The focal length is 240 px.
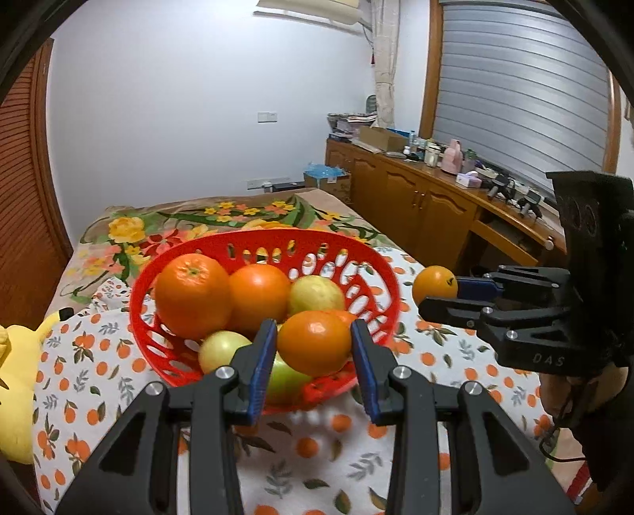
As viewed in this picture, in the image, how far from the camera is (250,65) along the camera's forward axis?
140.8 centimetres

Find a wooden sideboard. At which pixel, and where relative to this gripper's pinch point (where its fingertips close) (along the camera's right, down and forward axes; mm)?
(436, 206), offset (713, -367, 1152)

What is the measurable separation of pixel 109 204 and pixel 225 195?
3.558 ft

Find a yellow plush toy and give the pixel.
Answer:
(15, 376)

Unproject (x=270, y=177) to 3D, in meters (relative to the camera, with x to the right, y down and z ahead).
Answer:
(-0.406, -0.781, 2.113)

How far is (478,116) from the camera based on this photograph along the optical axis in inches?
46.84

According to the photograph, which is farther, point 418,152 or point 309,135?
point 309,135

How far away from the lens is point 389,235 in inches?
66.86

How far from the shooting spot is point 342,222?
1151 mm

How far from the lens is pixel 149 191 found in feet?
5.30

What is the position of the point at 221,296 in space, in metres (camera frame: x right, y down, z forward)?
(-0.078, 0.028, 0.190)

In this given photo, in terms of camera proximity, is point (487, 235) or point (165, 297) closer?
point (165, 297)

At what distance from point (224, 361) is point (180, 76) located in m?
2.05

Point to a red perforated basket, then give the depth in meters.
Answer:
(365, 258), 0.263 meters

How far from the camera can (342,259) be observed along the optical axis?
1.385 ft

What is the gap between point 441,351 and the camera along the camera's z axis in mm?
271

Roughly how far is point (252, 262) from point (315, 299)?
0.394 ft

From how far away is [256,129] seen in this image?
178.2 cm

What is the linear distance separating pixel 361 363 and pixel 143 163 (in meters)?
2.12

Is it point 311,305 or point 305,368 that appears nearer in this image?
point 305,368
